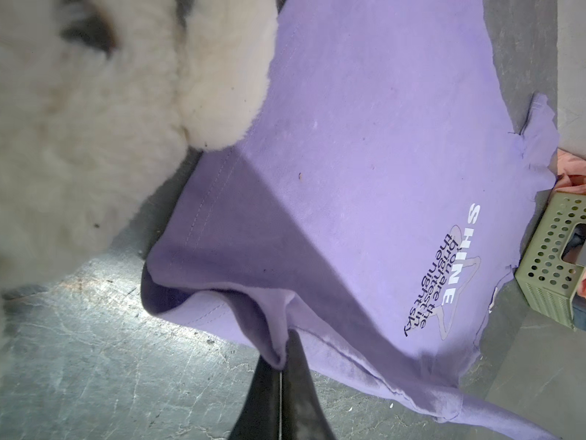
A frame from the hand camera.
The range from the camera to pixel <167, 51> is 7cm.
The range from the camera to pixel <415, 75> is 22cm.
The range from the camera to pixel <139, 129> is 6cm.
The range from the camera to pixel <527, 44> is 33cm.
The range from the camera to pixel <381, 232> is 24cm.
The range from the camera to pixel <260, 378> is 7cm.
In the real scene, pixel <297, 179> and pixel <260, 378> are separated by 13cm, point to point.
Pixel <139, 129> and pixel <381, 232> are 22cm apart.
